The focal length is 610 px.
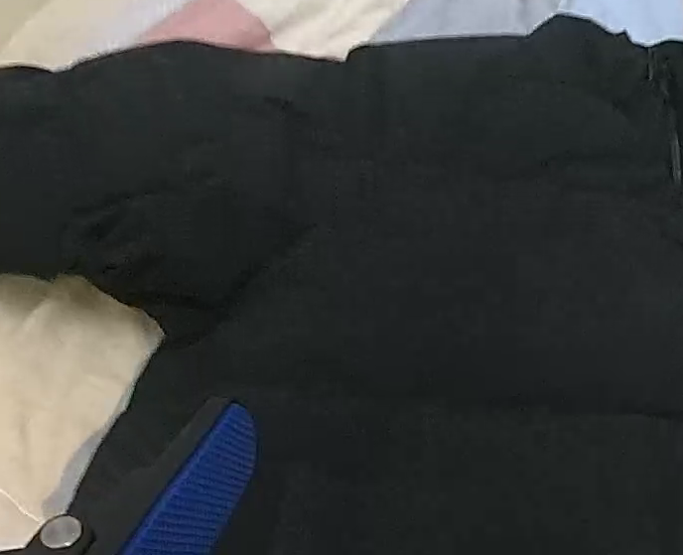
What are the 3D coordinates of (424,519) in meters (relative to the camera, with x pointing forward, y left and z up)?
(0.212, -0.026, -0.089)

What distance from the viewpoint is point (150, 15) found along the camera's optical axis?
1.580ft

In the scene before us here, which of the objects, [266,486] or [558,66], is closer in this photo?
[266,486]

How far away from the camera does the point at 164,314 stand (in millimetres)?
315

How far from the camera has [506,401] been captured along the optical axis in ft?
0.797

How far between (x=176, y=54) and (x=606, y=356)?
0.297m

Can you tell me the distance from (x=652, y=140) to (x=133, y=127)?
333 mm

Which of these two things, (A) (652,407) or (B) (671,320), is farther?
(B) (671,320)

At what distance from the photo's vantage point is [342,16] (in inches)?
22.33

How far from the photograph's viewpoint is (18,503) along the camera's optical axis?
0.895ft

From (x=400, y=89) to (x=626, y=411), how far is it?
0.823 feet

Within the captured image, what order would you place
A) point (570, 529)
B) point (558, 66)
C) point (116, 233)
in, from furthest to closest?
point (558, 66) → point (116, 233) → point (570, 529)

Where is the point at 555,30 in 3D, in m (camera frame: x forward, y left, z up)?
(0.447, -0.168, 0.203)

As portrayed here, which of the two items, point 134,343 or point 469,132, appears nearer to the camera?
point 134,343

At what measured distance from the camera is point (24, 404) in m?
0.309

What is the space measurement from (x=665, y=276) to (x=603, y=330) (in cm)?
6.0

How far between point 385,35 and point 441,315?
0.350m

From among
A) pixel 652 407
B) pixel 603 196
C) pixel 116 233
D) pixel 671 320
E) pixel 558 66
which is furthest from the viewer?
pixel 558 66

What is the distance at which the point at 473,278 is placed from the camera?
295 mm

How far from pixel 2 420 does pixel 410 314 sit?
0.784ft

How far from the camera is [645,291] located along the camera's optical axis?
0.283 m

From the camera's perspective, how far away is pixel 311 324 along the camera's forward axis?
11.30 inches

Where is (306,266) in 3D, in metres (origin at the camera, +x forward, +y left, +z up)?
(0.312, 0.018, 0.005)
